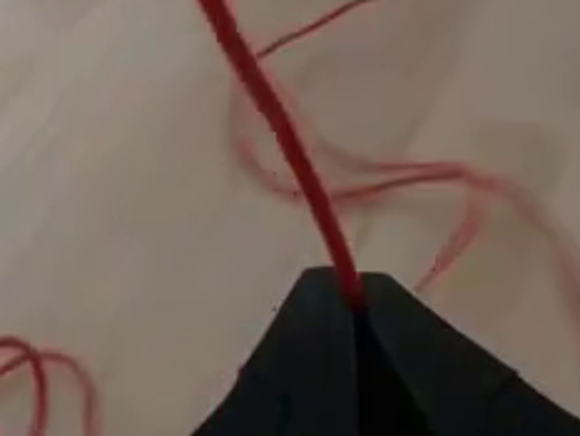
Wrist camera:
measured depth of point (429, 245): 231 mm.
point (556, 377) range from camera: 208 mm.
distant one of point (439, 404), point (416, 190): Point (416, 190).
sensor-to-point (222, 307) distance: 224 mm.
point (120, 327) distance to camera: 223 mm.
